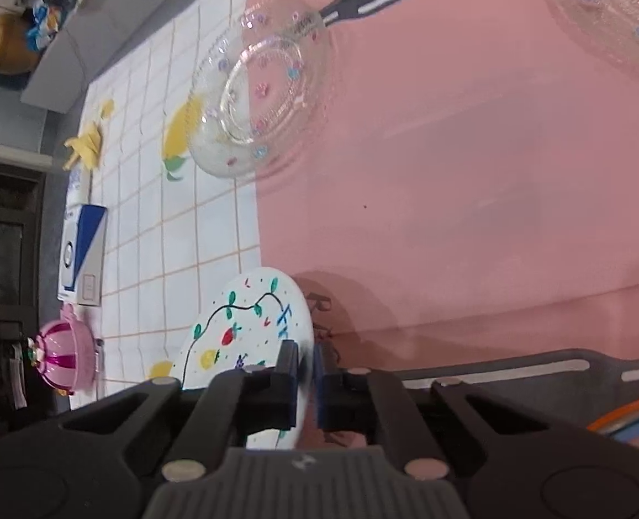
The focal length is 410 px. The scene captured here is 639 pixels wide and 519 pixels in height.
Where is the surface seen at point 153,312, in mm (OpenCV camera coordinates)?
(-150, 48, 353)

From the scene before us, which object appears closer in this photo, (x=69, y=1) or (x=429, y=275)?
(x=429, y=275)

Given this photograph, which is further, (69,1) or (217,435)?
(69,1)

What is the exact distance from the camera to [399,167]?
22.0 centimetres

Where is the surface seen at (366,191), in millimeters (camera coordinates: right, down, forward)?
(27, -38, 231)

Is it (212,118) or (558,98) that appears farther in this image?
(212,118)

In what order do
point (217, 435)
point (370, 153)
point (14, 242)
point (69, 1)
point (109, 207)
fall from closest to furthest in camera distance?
point (217, 435) → point (370, 153) → point (109, 207) → point (69, 1) → point (14, 242)

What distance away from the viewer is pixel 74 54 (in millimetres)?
1495

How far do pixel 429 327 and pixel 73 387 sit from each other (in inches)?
16.41

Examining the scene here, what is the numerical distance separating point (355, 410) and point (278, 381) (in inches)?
0.82

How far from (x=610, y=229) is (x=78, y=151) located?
0.57m

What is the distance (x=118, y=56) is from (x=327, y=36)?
5.694 feet

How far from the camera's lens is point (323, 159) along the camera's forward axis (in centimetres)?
25.2

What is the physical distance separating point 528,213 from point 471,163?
3.9 cm

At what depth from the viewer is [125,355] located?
38.5cm

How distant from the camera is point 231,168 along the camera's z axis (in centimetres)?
30.4

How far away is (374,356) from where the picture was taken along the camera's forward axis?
0.22 m

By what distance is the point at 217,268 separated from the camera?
30.3 centimetres

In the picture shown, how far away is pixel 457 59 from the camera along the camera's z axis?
20.2cm

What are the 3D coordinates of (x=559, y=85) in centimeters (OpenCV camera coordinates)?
(11.9, -8.5, 16.7)

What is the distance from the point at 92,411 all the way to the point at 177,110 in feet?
1.16

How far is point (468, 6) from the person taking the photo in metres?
0.20

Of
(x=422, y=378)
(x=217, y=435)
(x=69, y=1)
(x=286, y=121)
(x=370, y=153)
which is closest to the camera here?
(x=217, y=435)
